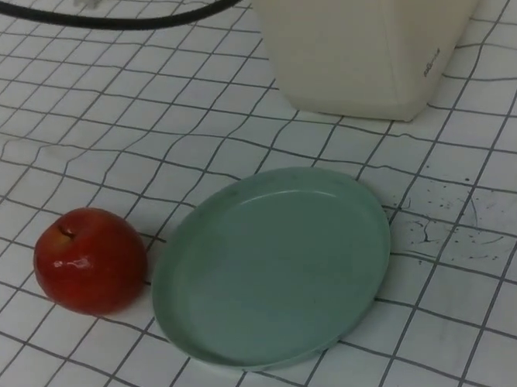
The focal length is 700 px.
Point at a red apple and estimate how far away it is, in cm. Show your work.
Position in the image: (89, 254)
Edge pixels: (78, 312), (102, 210)
Apparent span = sqrt((102 - 78)**2 + (312 - 210)**2) = 105 px
Physical span ~ 7.9 cm
Depth = focal length * physical span / apparent span = 700 * 7.9 / 105 = 52.7 cm
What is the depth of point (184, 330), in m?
0.52
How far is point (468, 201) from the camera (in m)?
0.54
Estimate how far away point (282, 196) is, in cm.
58.7
